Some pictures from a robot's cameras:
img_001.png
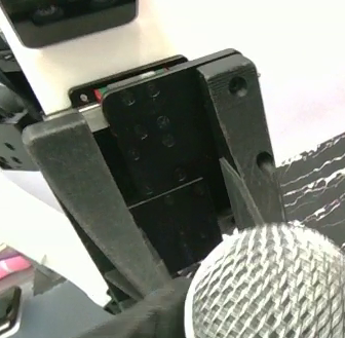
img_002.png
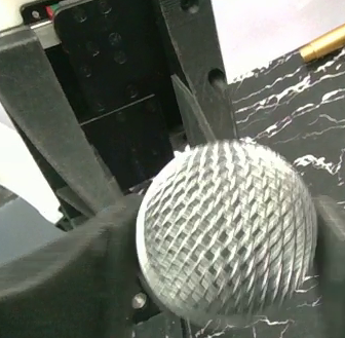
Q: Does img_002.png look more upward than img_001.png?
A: No.
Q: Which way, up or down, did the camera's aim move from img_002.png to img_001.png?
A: Up.
